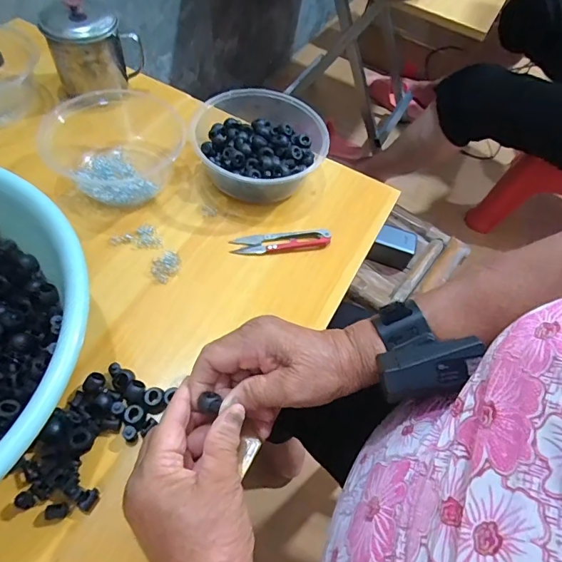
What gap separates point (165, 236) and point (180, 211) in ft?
0.12

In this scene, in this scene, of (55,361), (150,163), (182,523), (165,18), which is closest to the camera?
(182,523)

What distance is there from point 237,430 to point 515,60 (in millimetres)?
1381

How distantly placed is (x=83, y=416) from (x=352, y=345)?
0.21 meters

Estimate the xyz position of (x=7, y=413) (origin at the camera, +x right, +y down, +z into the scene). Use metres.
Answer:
(-0.188, 0.091, 0.298)

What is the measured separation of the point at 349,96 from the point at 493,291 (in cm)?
127.3

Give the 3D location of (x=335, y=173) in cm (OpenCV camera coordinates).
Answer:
(6.5, -12.7, 51.5)

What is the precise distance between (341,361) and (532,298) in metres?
0.14

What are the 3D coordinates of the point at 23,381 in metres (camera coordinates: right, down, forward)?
(-0.191, 0.074, 0.321)

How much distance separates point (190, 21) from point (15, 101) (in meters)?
0.57

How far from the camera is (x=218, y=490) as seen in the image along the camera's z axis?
0.871 feet

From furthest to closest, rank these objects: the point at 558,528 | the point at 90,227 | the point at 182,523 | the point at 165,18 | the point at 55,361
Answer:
the point at 165,18, the point at 90,227, the point at 55,361, the point at 182,523, the point at 558,528

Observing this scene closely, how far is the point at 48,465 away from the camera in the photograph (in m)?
0.31

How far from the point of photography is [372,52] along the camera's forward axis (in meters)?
1.42

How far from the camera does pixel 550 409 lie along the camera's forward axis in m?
0.18

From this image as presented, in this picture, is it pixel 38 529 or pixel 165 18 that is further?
pixel 165 18

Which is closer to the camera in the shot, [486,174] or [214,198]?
[214,198]

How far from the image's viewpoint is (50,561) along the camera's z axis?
0.29m

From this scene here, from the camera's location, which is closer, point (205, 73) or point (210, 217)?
point (210, 217)

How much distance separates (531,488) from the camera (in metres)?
0.17

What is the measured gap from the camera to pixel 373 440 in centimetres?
33.1

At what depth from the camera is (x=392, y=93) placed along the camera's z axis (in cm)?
137.2

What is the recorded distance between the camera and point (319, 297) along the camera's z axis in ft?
1.42
